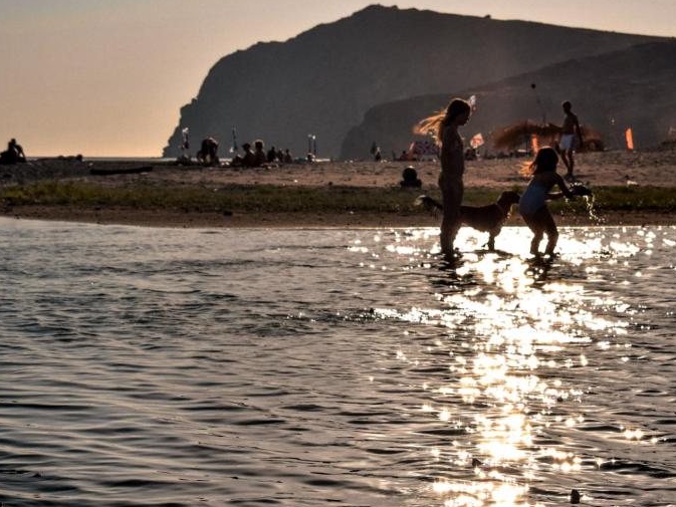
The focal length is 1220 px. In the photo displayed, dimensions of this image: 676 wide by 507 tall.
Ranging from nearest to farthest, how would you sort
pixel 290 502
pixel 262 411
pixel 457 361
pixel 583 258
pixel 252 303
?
pixel 290 502
pixel 262 411
pixel 457 361
pixel 252 303
pixel 583 258

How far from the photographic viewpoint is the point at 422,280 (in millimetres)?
17258

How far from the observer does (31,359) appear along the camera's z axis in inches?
437

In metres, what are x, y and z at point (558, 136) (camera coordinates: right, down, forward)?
(6.92, -3.68, 38.02)

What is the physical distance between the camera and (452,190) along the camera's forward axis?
68.8 ft

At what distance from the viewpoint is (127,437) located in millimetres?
7997

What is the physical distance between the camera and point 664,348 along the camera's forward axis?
11.1m

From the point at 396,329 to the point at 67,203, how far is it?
87.3 feet

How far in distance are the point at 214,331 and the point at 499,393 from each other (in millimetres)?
4334

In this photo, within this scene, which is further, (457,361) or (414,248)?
(414,248)

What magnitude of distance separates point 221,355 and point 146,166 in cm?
4414

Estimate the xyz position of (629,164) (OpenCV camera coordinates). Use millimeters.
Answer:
(10954, -3366, 45569)

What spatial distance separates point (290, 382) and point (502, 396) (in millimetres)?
1811

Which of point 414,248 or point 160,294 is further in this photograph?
point 414,248

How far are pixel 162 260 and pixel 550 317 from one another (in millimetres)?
9067

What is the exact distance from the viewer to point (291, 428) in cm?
816

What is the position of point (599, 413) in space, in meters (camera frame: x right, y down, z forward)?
(1.82, 1.11, 8.42)

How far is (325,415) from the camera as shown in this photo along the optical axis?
8.52 m

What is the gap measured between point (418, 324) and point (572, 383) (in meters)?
3.47

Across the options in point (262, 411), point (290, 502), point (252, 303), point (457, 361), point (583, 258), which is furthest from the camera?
point (583, 258)

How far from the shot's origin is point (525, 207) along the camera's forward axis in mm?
20779

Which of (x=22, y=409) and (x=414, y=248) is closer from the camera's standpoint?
(x=22, y=409)

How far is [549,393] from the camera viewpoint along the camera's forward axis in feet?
30.0
